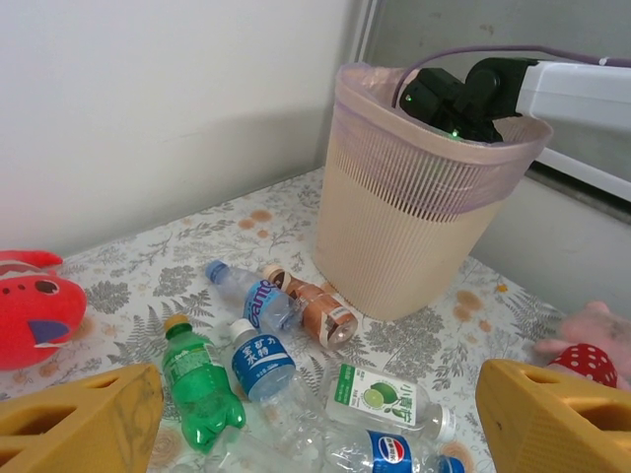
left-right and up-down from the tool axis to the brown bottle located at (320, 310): 0.7 cm to the right and 23.0 cm down
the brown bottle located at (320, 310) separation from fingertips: 41.4 cm
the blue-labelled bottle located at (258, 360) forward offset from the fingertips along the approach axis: 25.7 cm
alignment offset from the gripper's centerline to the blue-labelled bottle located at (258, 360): 6.3 cm to the left and 23.4 cm down
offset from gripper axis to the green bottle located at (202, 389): 11.7 cm to the left and 24.3 cm down
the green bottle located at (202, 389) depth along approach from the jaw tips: 22.3 cm
